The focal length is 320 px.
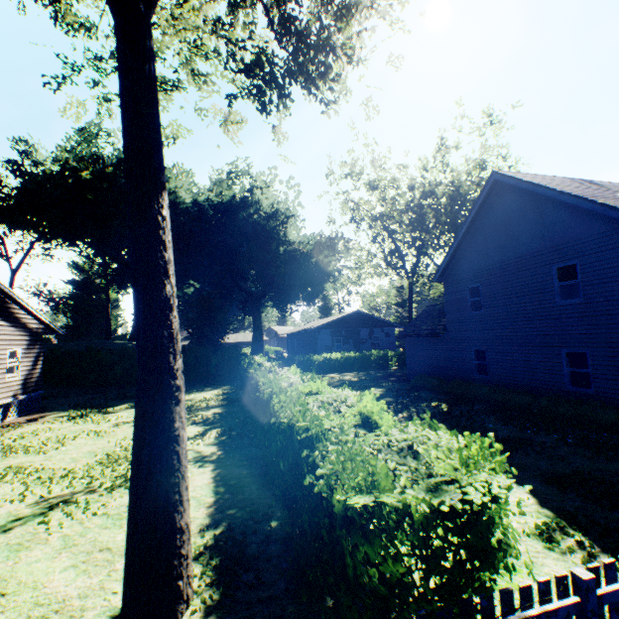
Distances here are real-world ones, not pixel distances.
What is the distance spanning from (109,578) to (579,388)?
15771mm

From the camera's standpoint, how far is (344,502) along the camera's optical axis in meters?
2.83

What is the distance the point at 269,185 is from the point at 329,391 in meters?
41.5

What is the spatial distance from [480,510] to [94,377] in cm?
3191

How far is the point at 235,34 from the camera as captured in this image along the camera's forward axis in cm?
735

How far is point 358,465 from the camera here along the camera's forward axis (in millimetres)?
3086

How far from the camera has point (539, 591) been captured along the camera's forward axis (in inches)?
106

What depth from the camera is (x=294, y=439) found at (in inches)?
190

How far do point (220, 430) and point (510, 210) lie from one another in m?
16.6

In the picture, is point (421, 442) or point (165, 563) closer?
point (421, 442)

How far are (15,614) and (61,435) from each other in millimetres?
10406

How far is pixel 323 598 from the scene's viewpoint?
3.25 m

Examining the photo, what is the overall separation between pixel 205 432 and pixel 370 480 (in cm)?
1104

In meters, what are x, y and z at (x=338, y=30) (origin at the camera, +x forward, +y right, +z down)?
(7.73, 0.70, -6.74)

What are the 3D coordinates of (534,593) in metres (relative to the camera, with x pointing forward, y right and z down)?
(4.12, 2.92, 3.70)

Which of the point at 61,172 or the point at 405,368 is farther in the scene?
the point at 61,172

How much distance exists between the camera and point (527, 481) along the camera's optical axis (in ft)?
23.7

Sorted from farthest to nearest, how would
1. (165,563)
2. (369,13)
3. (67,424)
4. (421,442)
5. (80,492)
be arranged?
1. (67,424)
2. (369,13)
3. (80,492)
4. (165,563)
5. (421,442)

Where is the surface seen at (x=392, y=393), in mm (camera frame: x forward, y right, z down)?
(19001, 4940, 5034)

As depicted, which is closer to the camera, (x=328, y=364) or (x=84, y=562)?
(x=84, y=562)

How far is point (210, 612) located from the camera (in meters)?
4.01

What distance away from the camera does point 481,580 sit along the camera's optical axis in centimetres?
272

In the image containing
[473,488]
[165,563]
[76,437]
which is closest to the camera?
[473,488]
